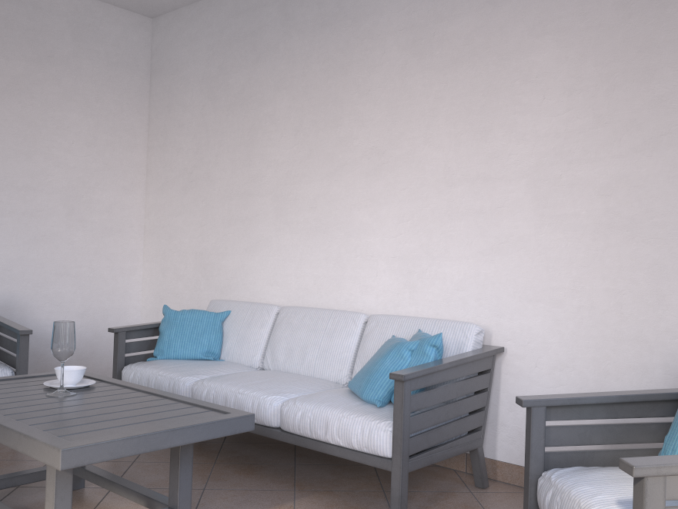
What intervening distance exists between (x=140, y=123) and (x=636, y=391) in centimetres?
424

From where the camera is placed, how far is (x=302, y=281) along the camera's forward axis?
4.18m

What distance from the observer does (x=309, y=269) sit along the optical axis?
4.15m

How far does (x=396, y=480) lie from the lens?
2.66 m

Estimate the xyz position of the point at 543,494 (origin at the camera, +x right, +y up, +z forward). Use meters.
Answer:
(0.62, -0.73, 2.07)

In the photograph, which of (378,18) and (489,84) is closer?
(489,84)

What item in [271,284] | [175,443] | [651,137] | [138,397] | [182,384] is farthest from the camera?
[271,284]

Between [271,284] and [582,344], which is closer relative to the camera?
[582,344]

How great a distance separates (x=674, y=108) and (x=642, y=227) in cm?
50

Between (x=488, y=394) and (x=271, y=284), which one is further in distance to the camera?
(x=271, y=284)

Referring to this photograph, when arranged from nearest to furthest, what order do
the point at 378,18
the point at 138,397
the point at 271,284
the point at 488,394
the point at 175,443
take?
1. the point at 175,443
2. the point at 138,397
3. the point at 488,394
4. the point at 378,18
5. the point at 271,284

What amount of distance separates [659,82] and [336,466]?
2.32 metres

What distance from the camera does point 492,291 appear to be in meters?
3.32

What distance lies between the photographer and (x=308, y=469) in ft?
11.0

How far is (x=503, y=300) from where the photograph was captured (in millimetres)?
3281

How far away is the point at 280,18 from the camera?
440 cm

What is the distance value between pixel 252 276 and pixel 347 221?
0.88 m

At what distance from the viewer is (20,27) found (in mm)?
4626

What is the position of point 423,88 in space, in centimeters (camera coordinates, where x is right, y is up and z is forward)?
(45, 88, 364)

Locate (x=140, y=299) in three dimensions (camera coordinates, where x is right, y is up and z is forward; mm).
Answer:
(-1548, -348, 5339)

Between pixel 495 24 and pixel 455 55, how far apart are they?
257 mm

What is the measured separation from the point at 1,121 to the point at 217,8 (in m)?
1.65

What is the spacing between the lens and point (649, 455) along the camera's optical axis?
2.25 meters
